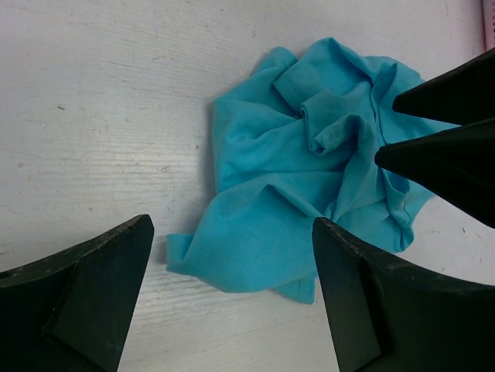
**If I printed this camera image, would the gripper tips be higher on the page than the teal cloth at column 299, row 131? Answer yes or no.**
no

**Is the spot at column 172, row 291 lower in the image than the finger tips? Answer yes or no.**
yes

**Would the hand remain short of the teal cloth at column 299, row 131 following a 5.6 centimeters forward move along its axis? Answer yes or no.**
yes

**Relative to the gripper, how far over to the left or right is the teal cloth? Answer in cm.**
5.1 centimeters right

